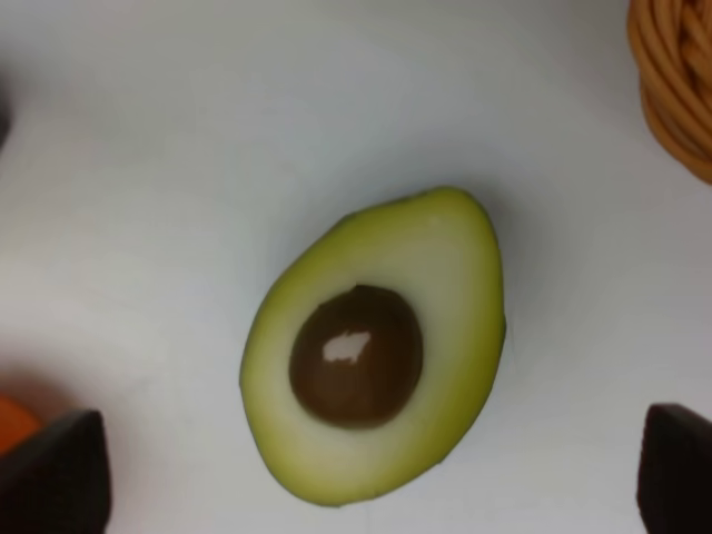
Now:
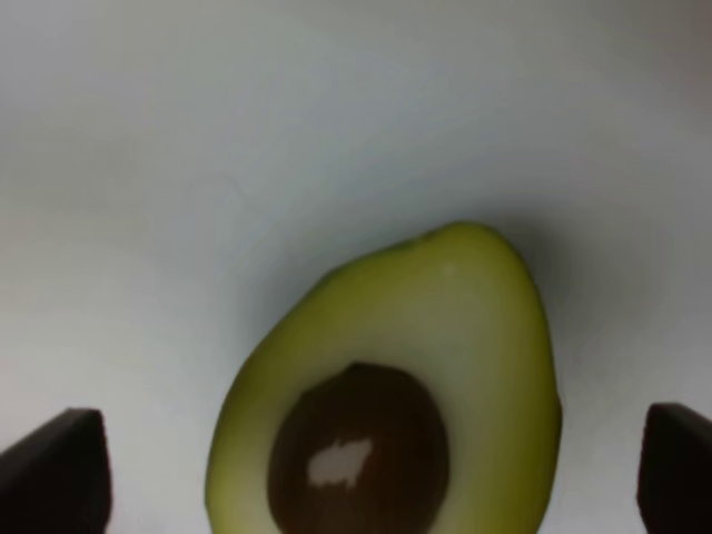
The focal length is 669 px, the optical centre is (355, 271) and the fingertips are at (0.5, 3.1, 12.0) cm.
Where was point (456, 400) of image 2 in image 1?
[431, 314]
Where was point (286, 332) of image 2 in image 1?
[309, 259]
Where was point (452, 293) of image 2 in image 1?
[435, 237]
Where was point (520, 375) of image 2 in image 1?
[478, 299]
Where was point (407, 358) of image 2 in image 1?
[398, 283]
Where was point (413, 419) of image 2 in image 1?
[400, 323]
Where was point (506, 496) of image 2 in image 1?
[462, 383]
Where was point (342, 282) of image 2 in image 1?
[354, 225]
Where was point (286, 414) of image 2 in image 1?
[306, 318]
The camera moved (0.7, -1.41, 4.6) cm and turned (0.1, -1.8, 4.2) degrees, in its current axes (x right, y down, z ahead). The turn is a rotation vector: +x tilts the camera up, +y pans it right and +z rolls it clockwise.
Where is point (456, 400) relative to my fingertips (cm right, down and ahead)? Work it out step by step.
Match in image 1: (431, 314)
Lens distortion: small
Corrected for the turn = (431, 314) rotated by (-0.1, 1.8, -4.2) degrees = (455, 309)
Shift in y = 309 − 400 = -91 px
Pixels from centre = 309 − 271 = 38 px
Depth = (focal length × move down − pixels from centre × move ahead) ÷ shift = (669 × (-1.41) − 38 × 4.6) ÷ (-91) = (-943.29 − 174.8) ÷ (-91) = -1118.09 ÷ (-91) = 12.3 cm
Right of the camera = (x − centre x) × depth ÷ focal length = (456 − 355) × 12.3 ÷ 669 = 1.9 cm
Down from the camera = (y − centre y) × depth ÷ focal length = (400 − 271) × 12.3 ÷ 669 = 2.4 cm
Offset = (right, down, depth) − fingertips = (1.9, 2.4, 12.3) − (0.5, 3.1, 12.0) = (1.4, -0.7, 0.3) cm
Between the fingers? maybe
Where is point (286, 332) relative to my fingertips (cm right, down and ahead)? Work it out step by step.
Match in image 1: (309, 259)
Lens distortion: small
Corrected for the turn = (309, 259) rotated by (-0.1, 1.8, -4.2) degrees = (329, 263)
Shift in y = 263 − 332 = -69 px
Pixels from centre = 263 − 271 = -8 px
Depth = (focal length × move down − pixels from centre × move ahead) ÷ shift = (669 × (-1.41) − (-8) × 4.6) ÷ (-69) = (-943.29 − (-36.8)) ÷ (-69) = -906.49 ÷ (-69) = 13.1 cm
Right of the camera = (x − centre x) × depth ÷ focal length = (286 − 355) × 13.1 ÷ 669 = -1.4 cm
Down from the camera = (y − centre y) × depth ÷ focal length = (332 − 271) × 13.1 ÷ 669 = 1.2 cm
Offset = (right, down, depth) − fingertips = (-1.4, 1.2, 13.1) − (0.5, 3.1, 12.0) = (-1.9, -1.9, 1.1) cm
Between the fingers? no
